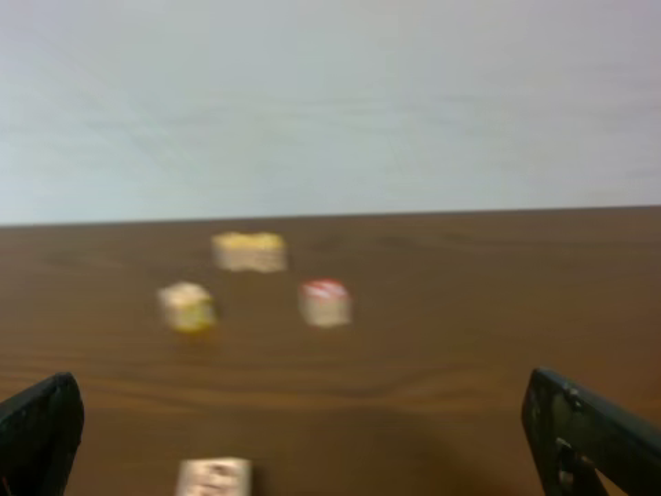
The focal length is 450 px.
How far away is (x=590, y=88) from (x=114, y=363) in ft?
1.94

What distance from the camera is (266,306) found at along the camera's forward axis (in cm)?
43.4

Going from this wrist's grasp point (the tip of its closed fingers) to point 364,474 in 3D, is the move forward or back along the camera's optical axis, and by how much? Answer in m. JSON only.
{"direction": "forward", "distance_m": 0.183}

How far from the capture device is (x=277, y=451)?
0.29 metres

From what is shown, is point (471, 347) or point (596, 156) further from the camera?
point (596, 156)

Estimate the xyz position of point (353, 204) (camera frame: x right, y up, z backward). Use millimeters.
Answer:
(29, 58, -607)

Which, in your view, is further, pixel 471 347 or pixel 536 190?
pixel 536 190

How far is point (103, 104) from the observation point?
53.9cm

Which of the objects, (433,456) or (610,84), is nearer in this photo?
(433,456)

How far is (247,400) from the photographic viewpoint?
0.33 metres

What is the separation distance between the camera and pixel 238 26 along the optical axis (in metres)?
0.50

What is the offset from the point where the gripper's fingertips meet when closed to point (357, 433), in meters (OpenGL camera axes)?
(0.026, -0.091, -0.210)

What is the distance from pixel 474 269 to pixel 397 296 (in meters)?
0.10

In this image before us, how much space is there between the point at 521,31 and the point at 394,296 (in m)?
0.33

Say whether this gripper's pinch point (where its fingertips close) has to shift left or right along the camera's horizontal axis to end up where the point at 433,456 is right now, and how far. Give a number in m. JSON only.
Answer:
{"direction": "right", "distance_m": 0.073}

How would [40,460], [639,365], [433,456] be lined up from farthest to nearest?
[639,365], [433,456], [40,460]

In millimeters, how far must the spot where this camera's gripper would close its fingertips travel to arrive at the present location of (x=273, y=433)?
231

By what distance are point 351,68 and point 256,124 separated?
133 mm

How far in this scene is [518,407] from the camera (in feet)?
1.06

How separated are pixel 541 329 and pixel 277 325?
0.23 m

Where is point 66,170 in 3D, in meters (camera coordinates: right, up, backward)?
(-0.360, 0.106, -0.579)

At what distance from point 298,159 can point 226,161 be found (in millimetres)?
94

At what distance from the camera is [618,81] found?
1.781ft

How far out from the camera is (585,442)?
3.04 inches

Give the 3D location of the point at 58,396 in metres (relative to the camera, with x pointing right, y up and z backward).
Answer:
(-0.054, -0.030, -0.084)

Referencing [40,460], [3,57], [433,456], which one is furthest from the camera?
[3,57]

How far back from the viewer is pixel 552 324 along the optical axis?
40.7 cm
